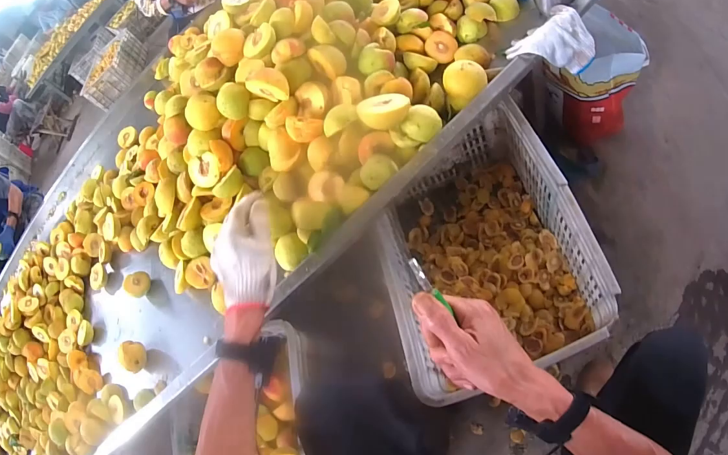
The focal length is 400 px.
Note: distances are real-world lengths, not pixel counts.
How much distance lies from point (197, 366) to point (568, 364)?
0.732 meters

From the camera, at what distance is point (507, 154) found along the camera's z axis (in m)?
0.929

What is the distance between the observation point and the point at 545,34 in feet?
1.764

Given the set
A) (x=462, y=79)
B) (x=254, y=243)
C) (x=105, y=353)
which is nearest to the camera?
(x=254, y=243)

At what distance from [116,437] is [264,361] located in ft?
1.193

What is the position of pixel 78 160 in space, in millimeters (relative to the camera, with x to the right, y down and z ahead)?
(-1089, -231, 1214)

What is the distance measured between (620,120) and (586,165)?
15.8 cm

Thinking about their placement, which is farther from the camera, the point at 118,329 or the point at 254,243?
the point at 118,329

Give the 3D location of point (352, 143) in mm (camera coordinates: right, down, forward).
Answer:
(-17, -131, 612)

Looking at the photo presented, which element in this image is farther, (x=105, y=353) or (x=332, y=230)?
(x=105, y=353)

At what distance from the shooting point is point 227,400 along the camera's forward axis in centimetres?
40.1

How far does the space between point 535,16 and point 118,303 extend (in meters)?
1.119

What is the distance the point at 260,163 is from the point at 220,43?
0.244 metres

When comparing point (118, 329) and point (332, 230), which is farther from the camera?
point (118, 329)

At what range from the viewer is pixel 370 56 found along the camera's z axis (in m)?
0.624

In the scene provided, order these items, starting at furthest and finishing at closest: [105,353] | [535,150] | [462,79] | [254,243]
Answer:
[105,353], [535,150], [462,79], [254,243]

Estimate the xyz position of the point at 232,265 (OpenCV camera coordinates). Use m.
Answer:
(-0.157, 0.047, 0.457)

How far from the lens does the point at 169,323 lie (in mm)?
728

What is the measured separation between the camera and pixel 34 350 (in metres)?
0.819

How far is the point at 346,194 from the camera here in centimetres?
60.5

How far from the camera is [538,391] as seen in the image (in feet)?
0.965

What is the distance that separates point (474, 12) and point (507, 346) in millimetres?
613

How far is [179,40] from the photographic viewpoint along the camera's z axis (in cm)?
110.4
